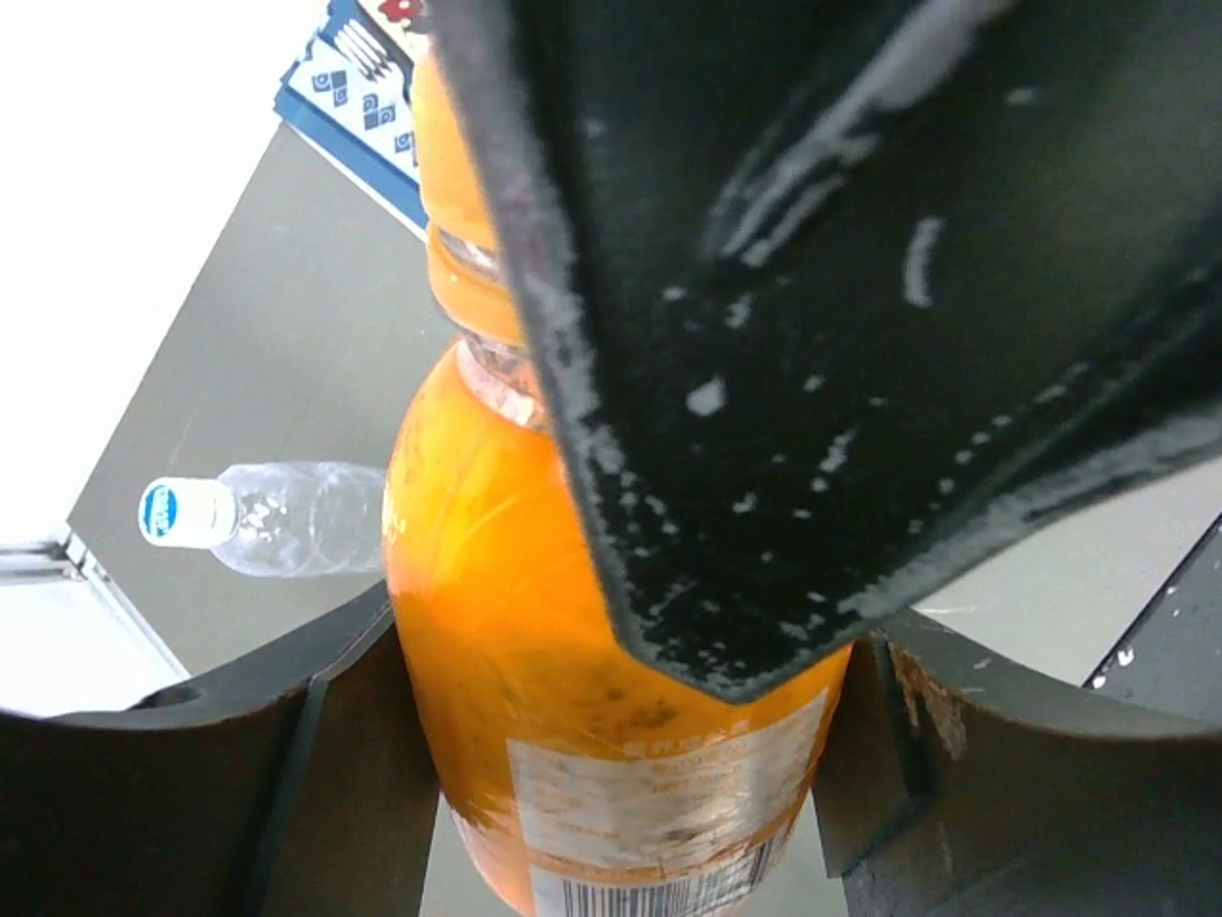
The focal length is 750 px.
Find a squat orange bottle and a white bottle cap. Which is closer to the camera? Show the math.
Squat orange bottle: pixel (613, 793), depth ≈ 8.6 cm
White bottle cap: pixel (184, 511), depth ≈ 32.5 cm
Compare the depths: 8.6 < 32.5
Closer to the camera: squat orange bottle
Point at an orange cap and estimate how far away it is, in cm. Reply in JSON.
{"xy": [464, 276], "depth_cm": 6.8}
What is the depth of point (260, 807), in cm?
6.6
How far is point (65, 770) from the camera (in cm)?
4.4
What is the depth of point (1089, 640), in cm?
37.0
